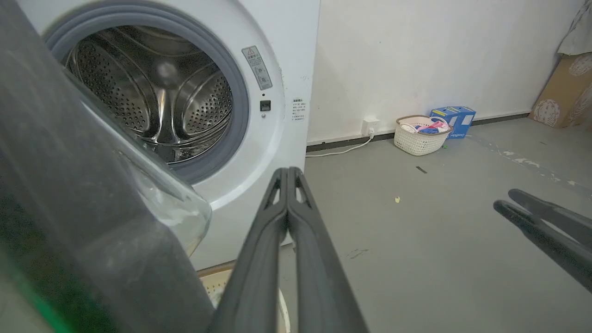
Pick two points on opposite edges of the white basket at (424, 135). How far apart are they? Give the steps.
Physical span ≈ 28.3 cm
Opposite edges: (395, 133), (446, 138)
Apparent span = √((446 - 395)² + (138 - 133)²) = 51 px
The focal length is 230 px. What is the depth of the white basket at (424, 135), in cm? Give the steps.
Depth = focal length · physical span / apparent span = 230 · 28.3 / 51 = 127.6 cm
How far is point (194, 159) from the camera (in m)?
0.487
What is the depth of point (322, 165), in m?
1.144
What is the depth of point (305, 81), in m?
0.439
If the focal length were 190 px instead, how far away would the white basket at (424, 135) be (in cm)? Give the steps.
Depth = focal length · physical span / apparent span = 190 · 28.3 / 51 = 105.4 cm
